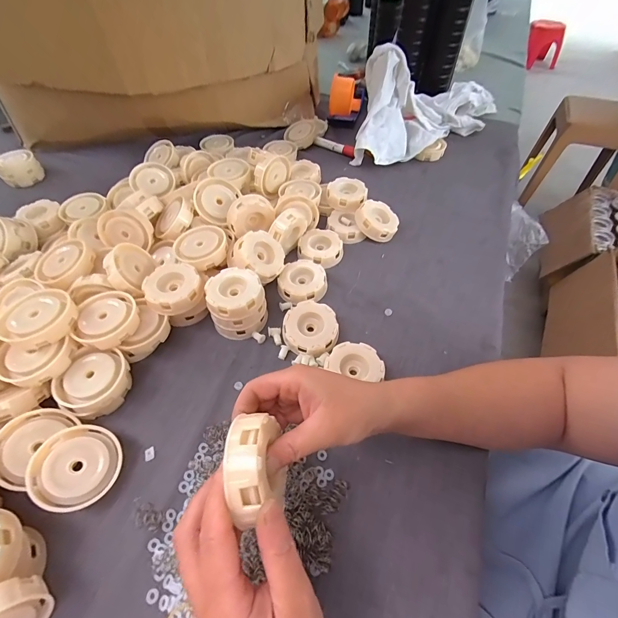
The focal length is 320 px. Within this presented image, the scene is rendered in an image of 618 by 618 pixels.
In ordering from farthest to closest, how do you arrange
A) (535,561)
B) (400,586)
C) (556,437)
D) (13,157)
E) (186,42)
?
(13,157) → (186,42) → (535,561) → (556,437) → (400,586)

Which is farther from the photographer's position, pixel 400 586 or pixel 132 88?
pixel 132 88

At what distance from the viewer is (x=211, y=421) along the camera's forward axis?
1.095 feet

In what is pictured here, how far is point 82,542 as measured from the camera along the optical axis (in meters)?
0.273

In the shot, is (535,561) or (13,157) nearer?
(535,561)

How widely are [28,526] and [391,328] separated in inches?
15.88

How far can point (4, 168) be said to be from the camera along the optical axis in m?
0.573

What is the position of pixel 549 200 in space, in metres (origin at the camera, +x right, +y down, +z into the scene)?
(1.114, -0.502, 1.485)

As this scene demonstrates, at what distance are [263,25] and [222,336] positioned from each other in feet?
1.696

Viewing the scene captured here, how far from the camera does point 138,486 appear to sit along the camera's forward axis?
0.980 feet

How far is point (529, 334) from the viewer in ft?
3.770

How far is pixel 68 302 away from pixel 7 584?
0.238 meters

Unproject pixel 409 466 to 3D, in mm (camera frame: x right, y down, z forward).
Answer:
(96, 150, 305)

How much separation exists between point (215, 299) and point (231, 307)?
0.021 metres

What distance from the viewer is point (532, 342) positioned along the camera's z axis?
3.747ft

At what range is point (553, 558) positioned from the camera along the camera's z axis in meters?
0.343

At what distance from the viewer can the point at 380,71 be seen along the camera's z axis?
53.1 centimetres

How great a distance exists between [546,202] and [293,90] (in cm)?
141.7

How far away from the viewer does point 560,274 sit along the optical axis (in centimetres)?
102.6

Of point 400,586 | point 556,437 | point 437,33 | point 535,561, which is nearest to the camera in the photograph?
point 400,586

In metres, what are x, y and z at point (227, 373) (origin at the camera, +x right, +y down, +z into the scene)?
(-0.093, 0.074, 0.364)

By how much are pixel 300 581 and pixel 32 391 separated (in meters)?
0.313

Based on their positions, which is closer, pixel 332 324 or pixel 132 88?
pixel 332 324
